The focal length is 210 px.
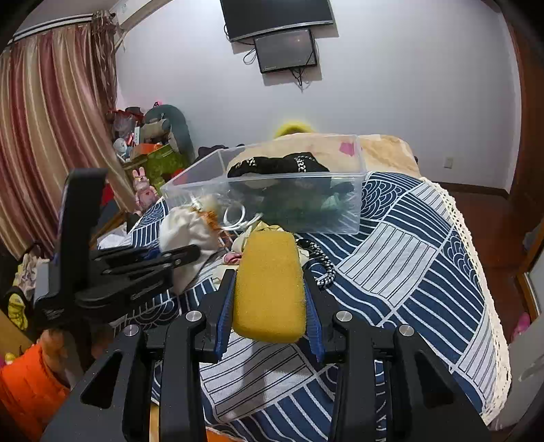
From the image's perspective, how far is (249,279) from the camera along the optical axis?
0.105 metres

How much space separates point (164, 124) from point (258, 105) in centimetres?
78.0

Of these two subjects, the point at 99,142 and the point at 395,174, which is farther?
the point at 99,142

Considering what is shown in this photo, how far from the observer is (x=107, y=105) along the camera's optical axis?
52.16 inches

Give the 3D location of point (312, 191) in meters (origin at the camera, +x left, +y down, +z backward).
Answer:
(-0.038, -0.027, -0.195)

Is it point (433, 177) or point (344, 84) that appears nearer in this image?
point (344, 84)

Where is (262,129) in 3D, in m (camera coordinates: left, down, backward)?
(0.068, -0.697, -1.505)

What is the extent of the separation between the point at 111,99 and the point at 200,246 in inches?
87.97

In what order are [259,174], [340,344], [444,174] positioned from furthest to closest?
[444,174] → [259,174] → [340,344]

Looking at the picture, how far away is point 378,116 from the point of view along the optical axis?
1217 mm

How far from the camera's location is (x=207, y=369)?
12.5 cm

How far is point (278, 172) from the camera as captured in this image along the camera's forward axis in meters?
0.202

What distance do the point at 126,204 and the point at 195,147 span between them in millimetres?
796

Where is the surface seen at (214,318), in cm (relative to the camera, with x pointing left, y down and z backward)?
(2.2, 3.7, -7.4)

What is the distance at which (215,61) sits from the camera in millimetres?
1224

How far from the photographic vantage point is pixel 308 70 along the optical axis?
1.153m

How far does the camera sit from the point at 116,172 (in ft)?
4.551

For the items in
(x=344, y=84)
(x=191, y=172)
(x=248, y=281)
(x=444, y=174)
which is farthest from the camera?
(x=444, y=174)

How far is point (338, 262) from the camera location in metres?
0.187

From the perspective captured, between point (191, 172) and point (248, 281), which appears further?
point (191, 172)

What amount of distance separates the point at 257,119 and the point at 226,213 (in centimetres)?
143.5

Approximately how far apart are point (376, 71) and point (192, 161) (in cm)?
166.4

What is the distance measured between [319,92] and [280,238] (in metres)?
1.458
